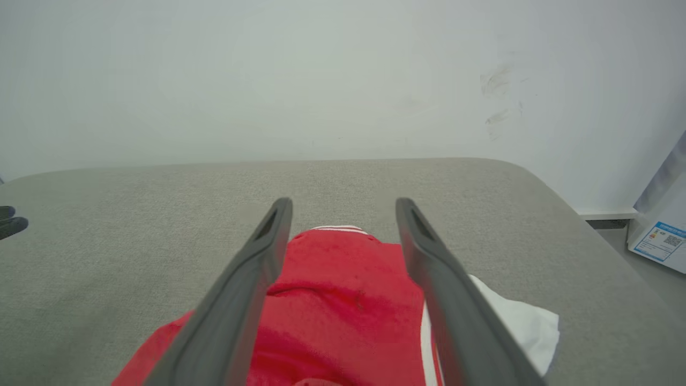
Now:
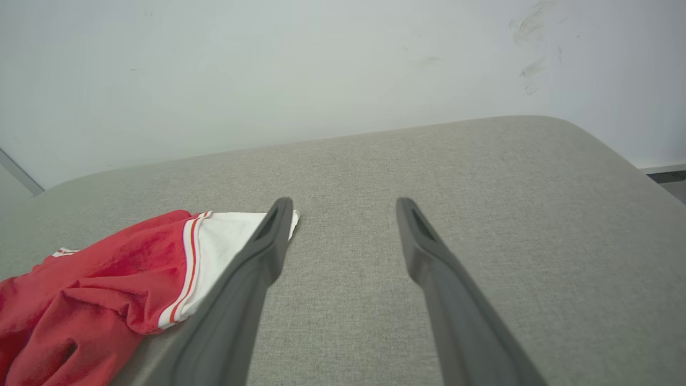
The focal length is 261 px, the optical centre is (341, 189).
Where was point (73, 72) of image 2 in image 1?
[59, 66]
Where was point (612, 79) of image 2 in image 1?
[564, 134]
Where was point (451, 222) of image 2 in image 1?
hidden
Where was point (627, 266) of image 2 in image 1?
[562, 297]
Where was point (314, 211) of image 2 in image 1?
[293, 229]
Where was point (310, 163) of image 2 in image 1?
[291, 182]
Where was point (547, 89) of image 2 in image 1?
[509, 137]
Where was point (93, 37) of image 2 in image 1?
[87, 35]
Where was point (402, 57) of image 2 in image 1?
[385, 94]
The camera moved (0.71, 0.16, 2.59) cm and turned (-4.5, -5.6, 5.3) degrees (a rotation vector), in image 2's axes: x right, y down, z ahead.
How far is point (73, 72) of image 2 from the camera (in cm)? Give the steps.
In image 1: (59, 66)
Lens distortion: too large to triangulate
Depth by eye ≈ 57.6 cm
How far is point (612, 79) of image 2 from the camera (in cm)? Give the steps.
In image 1: (564, 134)
Lens distortion: too large to triangulate
Depth by eye ≈ 52.8 cm
